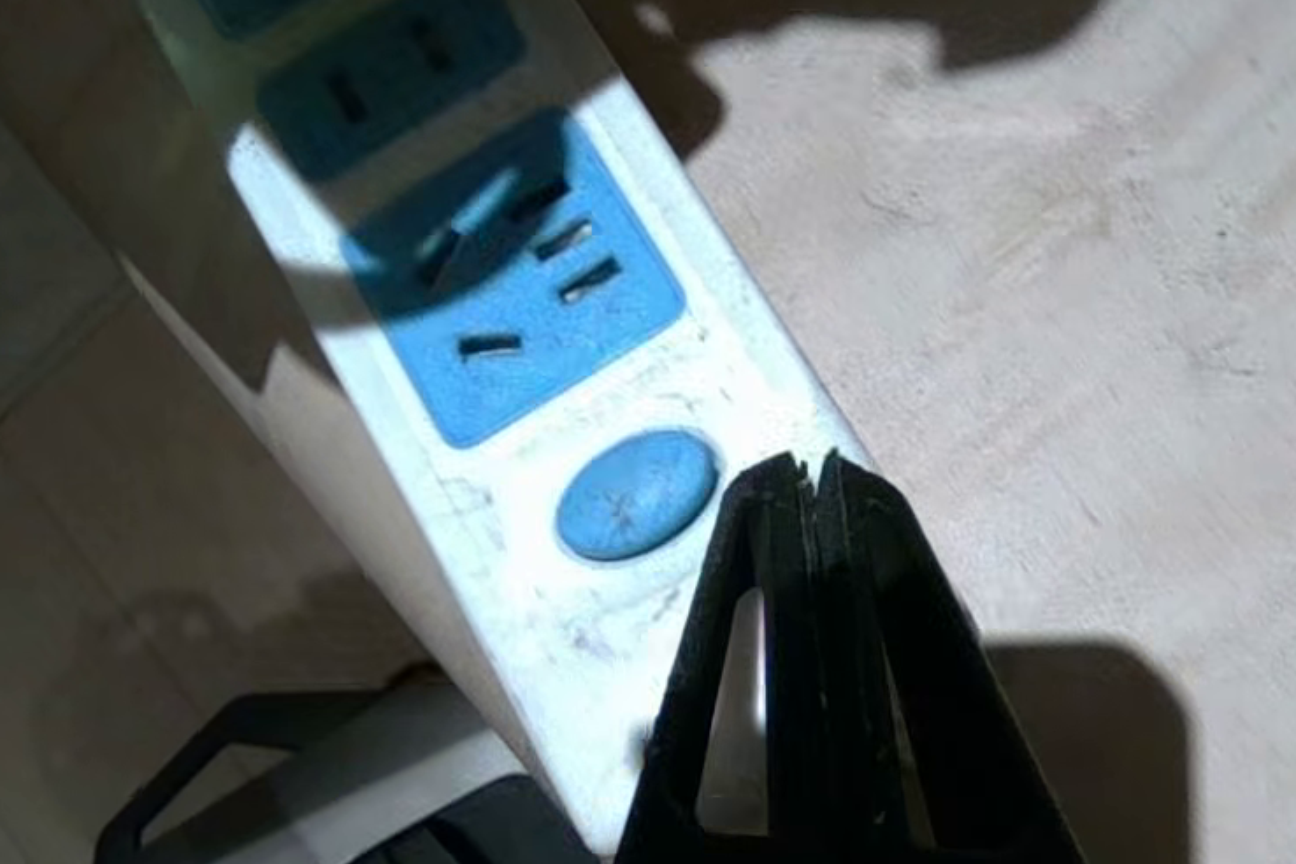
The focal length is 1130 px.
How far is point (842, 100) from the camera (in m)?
0.137
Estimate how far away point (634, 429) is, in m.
0.120
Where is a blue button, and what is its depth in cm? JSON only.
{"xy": [633, 496], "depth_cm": 11.9}
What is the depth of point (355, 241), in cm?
12.5
